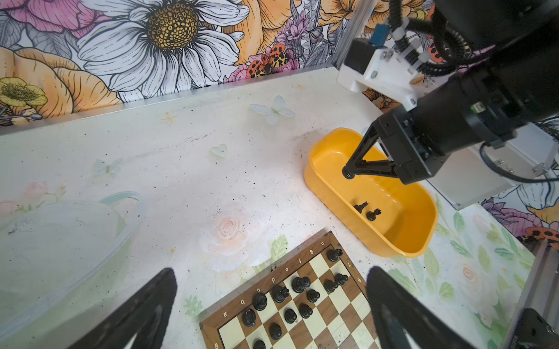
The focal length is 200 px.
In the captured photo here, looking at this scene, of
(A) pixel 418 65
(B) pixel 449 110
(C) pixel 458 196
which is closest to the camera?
(B) pixel 449 110

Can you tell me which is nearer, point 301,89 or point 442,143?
point 442,143

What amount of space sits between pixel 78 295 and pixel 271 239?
0.27 m

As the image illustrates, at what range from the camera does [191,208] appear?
0.34 m

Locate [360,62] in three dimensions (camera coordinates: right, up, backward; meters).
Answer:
(0.094, 0.106, -0.212)

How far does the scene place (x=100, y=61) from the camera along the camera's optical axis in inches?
14.80

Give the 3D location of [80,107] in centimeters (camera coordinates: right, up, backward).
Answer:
(-40.7, 12.0, -41.6)

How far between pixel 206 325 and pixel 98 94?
46.7 centimetres

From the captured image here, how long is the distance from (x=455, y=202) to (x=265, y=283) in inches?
18.90

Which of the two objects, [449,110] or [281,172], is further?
[281,172]

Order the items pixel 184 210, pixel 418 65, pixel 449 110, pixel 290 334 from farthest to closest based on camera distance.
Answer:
pixel 184 210
pixel 290 334
pixel 418 65
pixel 449 110

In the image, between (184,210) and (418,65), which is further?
(184,210)

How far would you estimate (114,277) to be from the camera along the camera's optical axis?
271mm

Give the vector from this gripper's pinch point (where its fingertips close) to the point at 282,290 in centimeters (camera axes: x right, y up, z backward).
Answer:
(1.5, -10.9, -18.0)

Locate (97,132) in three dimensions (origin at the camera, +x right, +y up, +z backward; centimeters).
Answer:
(-34.1, 6.4, -38.3)

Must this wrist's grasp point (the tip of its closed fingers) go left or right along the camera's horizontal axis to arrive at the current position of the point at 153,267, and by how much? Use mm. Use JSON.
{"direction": "left", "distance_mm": 172}

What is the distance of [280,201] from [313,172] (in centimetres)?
8.2

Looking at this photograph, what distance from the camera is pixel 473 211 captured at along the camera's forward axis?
0.47 metres

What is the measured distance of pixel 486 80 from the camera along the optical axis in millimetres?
141

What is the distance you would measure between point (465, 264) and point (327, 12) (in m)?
0.68

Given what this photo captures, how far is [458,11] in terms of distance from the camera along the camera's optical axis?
4.94 inches

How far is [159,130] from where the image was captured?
1.361ft

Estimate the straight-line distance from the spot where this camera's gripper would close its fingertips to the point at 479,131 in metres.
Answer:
0.19

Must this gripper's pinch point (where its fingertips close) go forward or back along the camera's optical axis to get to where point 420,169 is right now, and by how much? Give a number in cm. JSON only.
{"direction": "forward", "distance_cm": 7.5}

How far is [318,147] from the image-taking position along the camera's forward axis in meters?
0.40

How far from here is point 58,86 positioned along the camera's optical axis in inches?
14.55

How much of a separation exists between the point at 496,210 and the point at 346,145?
462mm
